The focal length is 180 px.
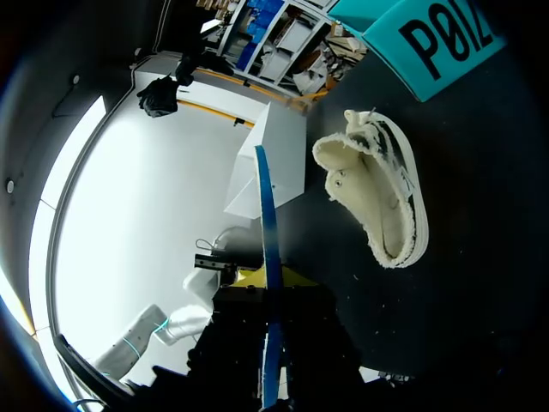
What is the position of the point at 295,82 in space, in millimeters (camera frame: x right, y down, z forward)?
(273, -1690, 2113)

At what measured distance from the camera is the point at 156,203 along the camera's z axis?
1362 millimetres

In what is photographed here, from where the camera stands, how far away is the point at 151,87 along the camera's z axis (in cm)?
101.7

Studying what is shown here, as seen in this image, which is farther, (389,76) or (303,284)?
(389,76)

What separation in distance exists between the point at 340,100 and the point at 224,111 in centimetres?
178.1

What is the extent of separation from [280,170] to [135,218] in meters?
1.483

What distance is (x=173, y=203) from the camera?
143.2 cm

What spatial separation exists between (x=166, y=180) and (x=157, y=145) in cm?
40.5

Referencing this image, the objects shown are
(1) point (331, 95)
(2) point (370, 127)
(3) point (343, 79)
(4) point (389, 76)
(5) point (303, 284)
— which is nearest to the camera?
(5) point (303, 284)

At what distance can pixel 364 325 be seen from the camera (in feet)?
0.666

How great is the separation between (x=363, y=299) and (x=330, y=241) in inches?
5.31

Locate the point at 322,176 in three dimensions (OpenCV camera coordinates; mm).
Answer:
(111, -66, 417)

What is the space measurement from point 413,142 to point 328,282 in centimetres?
28.8

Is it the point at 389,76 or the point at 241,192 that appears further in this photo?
the point at 241,192

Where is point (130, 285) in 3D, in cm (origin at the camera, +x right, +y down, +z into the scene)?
(-125.8, 70.6, 107.2)

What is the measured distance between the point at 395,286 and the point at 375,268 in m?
0.047

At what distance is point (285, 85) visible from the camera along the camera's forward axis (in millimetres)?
2187

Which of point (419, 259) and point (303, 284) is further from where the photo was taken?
point (419, 259)

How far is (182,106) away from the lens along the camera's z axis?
1.626 m

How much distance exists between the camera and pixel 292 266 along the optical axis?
17.13 inches

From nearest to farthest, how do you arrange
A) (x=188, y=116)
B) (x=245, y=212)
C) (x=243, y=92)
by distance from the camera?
(x=245, y=212) < (x=188, y=116) < (x=243, y=92)

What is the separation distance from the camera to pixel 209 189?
1.607 m

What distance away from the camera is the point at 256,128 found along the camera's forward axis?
25.33 inches
